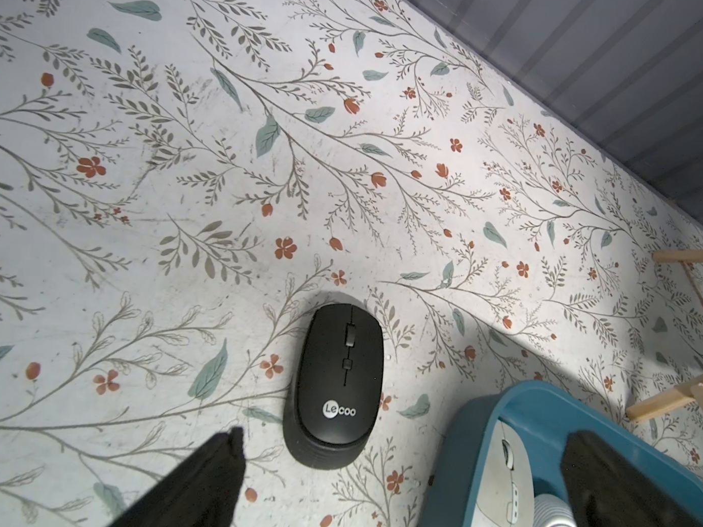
For point <538, 95> and point <163, 461>, how much farther from the camera is the first?
=> ~24.5 centimetres
Tell me which of point <370, 73> and point <128, 291> sits nearer to the lens.
=> point <128, 291>
How far are point <538, 95> and point <120, 386> from each other?
=> ~55.1 centimetres
Tell me the distance from the viewpoint to point <345, 148>.
=> ~30.9 centimetres
the depth at point <212, 60>?
=> ~29.5 centimetres
Compute the depth of point <120, 386> in camera coordinates.
=> ~21.6 centimetres
